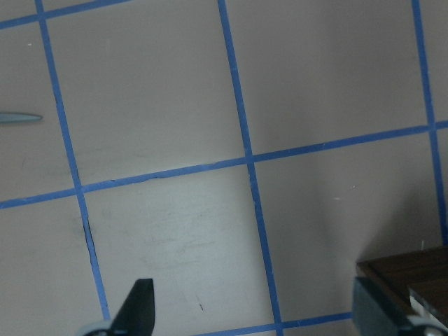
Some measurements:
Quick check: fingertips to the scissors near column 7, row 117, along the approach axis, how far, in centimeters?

29.6

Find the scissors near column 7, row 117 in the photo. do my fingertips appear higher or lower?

lower

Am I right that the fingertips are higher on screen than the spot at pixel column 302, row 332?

yes

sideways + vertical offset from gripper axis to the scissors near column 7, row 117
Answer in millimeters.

314 to the left; 98 up

